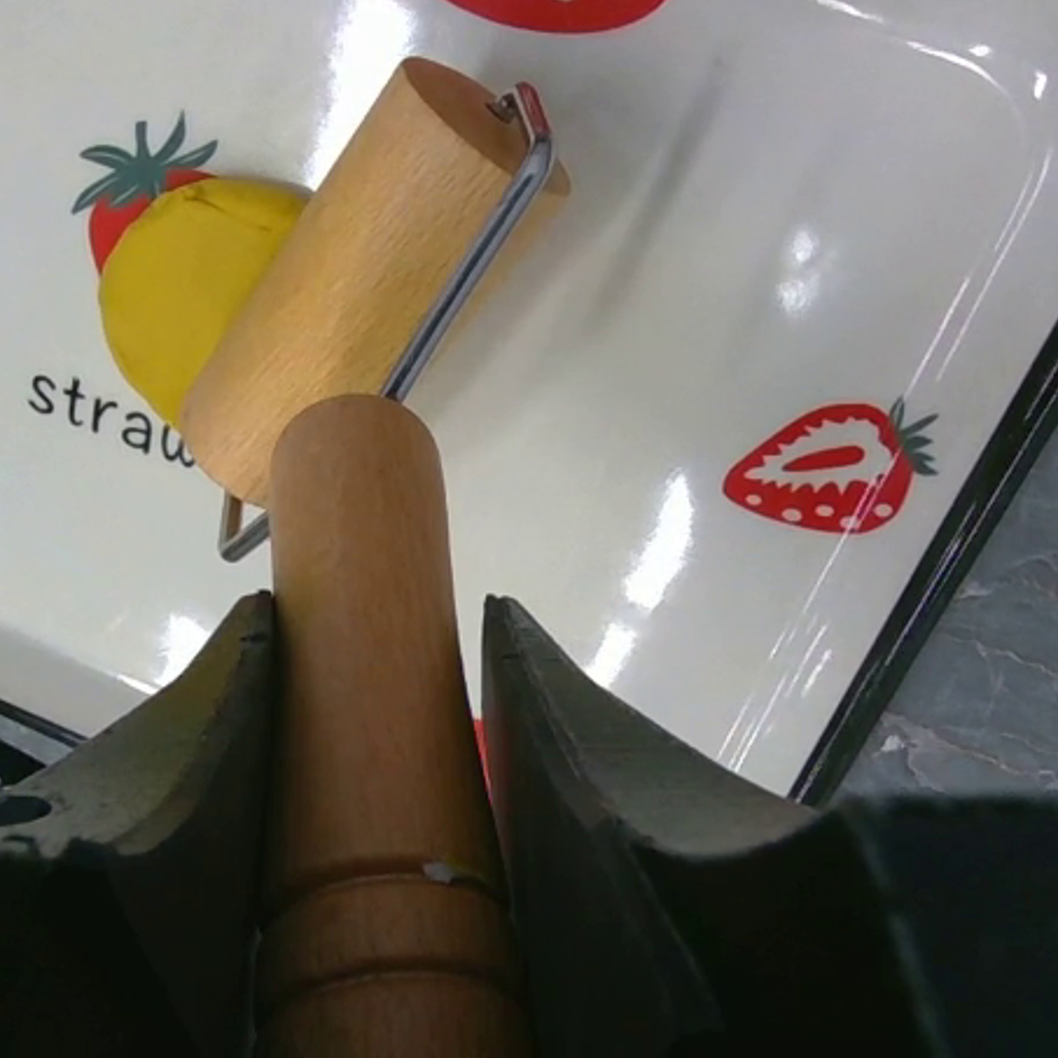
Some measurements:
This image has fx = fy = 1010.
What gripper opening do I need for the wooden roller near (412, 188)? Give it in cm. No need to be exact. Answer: 3
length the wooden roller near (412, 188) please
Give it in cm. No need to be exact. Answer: 10
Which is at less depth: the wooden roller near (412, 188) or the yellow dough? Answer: wooden roller
